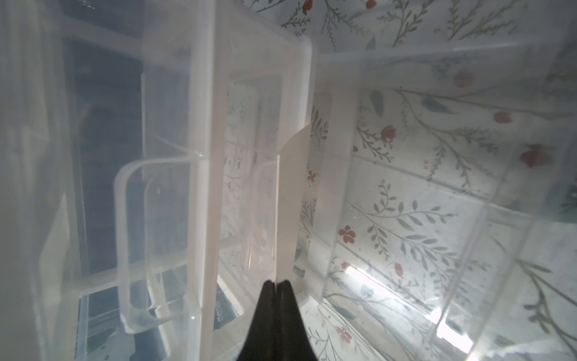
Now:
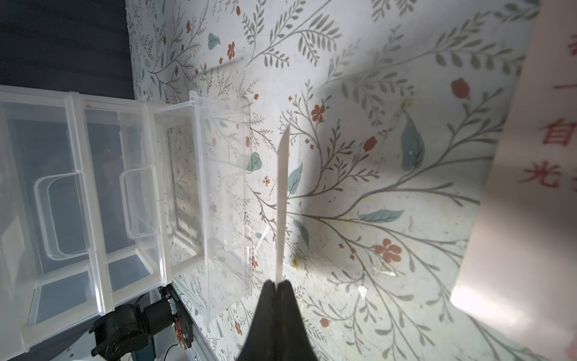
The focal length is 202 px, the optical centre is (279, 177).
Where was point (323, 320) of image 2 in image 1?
out of view
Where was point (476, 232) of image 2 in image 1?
out of view
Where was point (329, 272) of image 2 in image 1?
out of view
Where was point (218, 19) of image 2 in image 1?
out of view
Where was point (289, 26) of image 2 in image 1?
out of view
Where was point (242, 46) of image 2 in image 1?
out of view
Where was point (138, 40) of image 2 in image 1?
out of view
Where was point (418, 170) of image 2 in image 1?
out of view
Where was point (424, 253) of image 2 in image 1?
out of view
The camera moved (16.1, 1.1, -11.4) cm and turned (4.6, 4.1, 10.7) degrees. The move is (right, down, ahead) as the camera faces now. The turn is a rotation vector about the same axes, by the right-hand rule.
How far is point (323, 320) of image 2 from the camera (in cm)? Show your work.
Match in image 1: out of view, so can't triangulate
Estimated depth ≈ 18.2 cm
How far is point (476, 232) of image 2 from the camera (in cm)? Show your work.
Match in image 1: out of view, so can't triangulate
Estimated depth ≈ 10.3 cm
